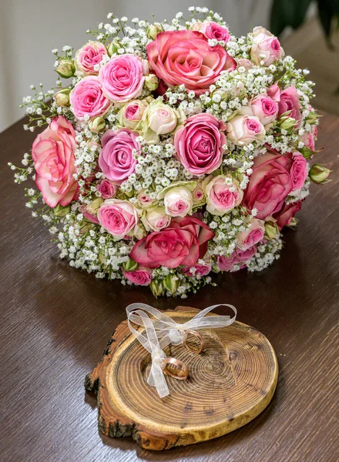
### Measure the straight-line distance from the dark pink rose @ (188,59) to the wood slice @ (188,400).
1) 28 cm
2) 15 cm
1

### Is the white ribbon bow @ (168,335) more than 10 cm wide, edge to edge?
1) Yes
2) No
2

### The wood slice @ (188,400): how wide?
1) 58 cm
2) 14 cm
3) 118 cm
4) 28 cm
2

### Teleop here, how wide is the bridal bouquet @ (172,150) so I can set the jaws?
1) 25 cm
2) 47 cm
1

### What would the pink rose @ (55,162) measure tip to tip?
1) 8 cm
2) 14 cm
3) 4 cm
1

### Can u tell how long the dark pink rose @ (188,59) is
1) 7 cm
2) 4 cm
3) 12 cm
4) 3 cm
1

